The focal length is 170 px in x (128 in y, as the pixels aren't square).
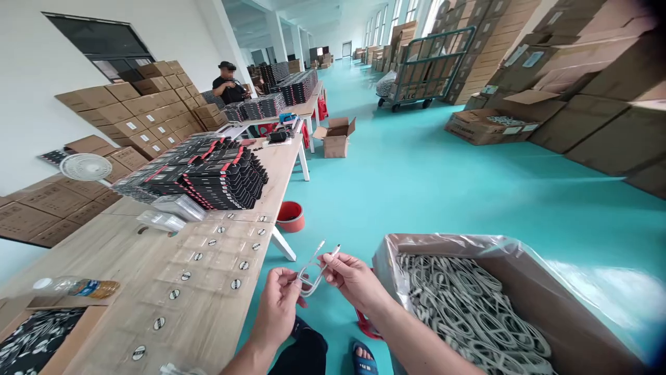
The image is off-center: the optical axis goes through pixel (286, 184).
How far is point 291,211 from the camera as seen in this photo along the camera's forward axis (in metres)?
1.416

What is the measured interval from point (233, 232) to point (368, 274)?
61.5cm

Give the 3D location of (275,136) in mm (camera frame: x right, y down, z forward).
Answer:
(-101, -580, 1498)

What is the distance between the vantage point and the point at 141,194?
0.893 m

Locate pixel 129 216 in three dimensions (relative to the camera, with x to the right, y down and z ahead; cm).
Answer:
(-98.1, 26.1, 103.3)

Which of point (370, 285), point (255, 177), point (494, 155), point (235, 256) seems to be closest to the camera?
point (370, 285)

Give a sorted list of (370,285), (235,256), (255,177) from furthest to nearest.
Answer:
(255,177), (235,256), (370,285)

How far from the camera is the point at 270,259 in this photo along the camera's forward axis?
3.600 feet

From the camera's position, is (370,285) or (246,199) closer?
(370,285)

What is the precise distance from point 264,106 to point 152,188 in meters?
1.849

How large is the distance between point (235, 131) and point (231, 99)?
2.653ft

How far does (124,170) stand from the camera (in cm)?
225.9

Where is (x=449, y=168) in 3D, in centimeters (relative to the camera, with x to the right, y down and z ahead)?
(179.6, -24.6, 183.9)

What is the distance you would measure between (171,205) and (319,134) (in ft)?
6.599

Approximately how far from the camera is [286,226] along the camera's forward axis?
146.1cm

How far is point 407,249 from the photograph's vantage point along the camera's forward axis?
51.3cm

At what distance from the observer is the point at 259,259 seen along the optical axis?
64.2cm

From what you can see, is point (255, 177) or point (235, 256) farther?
point (255, 177)

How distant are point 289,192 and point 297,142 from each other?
746mm

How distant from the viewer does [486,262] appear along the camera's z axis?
20.63 inches

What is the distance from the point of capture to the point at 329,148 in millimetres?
2193

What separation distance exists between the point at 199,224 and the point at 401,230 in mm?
1500

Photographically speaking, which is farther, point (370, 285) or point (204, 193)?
point (204, 193)
